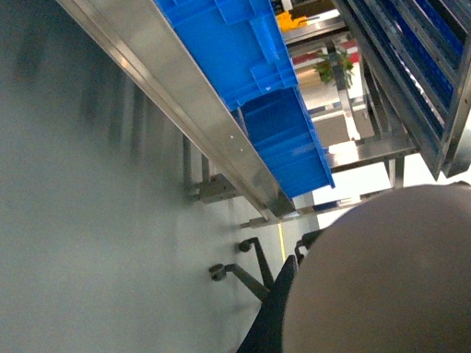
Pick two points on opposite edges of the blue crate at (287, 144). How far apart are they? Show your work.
Actual size ≈ 15.1 cm
Endpoints: (261, 155), (316, 134)
Size in the image = √((316 - 261)² + (155 - 134)²) = 59 px
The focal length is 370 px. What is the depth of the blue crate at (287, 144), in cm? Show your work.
Distance from the camera = focal length · actual size / size in the image = 370 · 15.1 / 59 = 94.7 cm
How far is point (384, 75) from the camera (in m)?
1.36
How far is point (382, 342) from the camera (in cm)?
7.4
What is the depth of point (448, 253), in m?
0.08
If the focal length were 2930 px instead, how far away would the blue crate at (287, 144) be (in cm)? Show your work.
Distance from the camera = focal length · actual size / size in the image = 2930 · 15.1 / 59 = 749.9 cm
